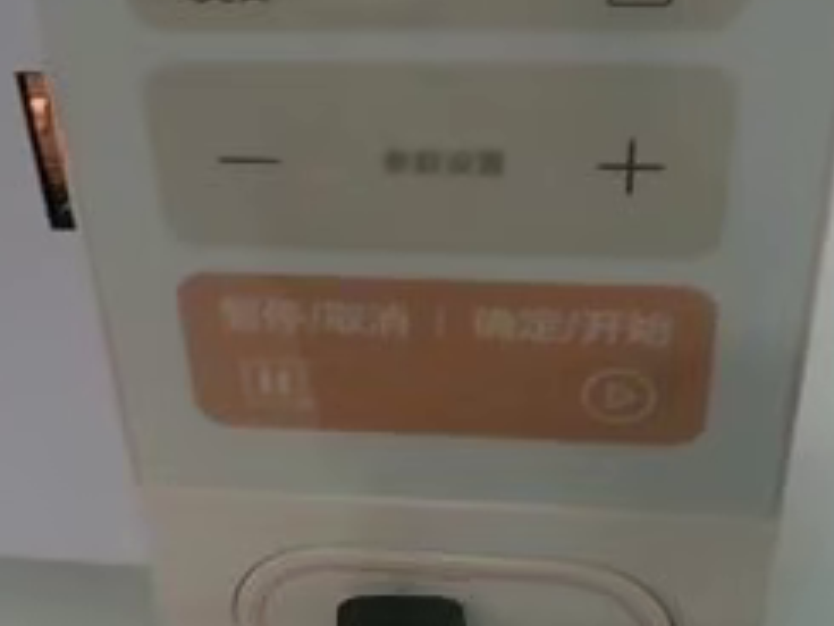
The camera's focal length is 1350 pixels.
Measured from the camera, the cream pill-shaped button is 17.2 centimetres away.
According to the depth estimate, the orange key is 15.2 centimetres from the camera.
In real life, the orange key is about 6.0 centimetres long.
